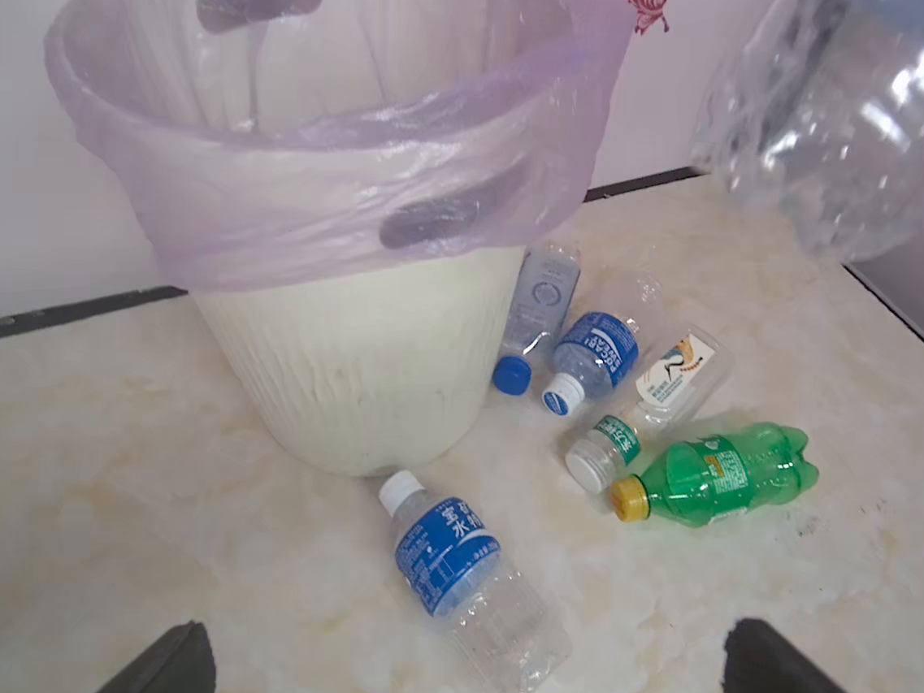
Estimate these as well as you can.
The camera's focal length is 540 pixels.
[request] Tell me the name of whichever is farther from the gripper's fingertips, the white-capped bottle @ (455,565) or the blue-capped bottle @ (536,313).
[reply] The blue-capped bottle.
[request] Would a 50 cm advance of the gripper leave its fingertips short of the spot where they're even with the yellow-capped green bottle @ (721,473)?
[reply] No.
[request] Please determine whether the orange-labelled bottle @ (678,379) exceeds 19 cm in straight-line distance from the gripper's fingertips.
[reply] Yes.
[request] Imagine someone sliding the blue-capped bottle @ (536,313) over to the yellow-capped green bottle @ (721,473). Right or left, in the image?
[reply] Right.
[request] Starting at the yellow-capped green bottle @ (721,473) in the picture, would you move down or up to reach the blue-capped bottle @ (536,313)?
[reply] Up.
